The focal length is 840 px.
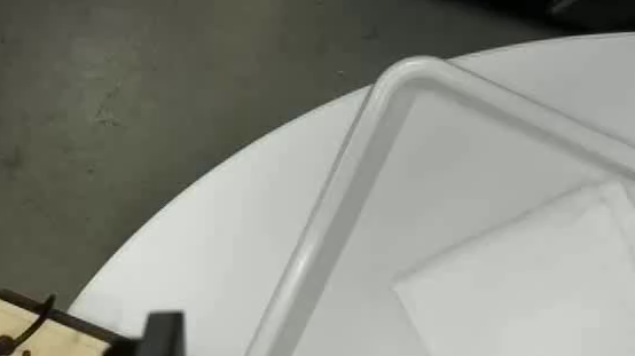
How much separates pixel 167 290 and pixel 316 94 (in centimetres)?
74.3

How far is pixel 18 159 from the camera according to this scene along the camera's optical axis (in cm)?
129.5

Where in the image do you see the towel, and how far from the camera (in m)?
(548,349), 0.539 m

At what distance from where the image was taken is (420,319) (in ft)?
1.79

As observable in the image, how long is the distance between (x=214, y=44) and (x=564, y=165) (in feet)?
2.69

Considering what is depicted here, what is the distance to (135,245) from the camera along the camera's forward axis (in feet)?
1.83

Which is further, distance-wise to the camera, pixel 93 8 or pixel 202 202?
pixel 93 8

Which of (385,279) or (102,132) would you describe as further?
(102,132)

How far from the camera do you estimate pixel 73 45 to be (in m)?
1.28

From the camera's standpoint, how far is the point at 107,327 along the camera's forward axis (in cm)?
56.1

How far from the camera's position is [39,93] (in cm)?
128.9

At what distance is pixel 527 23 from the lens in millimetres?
1237

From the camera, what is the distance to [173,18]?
1.27 metres

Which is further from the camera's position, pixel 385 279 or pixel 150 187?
pixel 150 187

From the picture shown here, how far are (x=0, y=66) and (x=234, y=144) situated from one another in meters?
0.39

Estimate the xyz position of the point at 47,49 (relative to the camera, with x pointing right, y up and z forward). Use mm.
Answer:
(-416, 197, 1285)

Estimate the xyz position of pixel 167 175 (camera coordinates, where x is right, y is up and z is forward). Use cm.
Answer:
(-23.2, 0.3, 128.8)

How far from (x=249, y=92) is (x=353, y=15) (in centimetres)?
18.8
